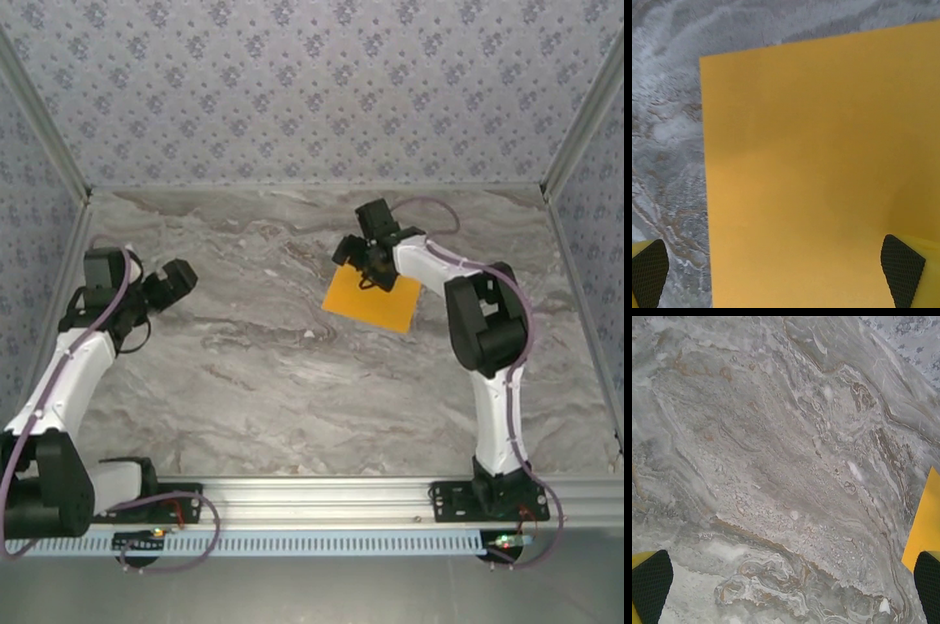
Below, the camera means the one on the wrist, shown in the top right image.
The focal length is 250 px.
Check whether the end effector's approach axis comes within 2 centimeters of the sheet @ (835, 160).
No
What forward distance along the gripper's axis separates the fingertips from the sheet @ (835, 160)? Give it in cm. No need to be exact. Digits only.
3
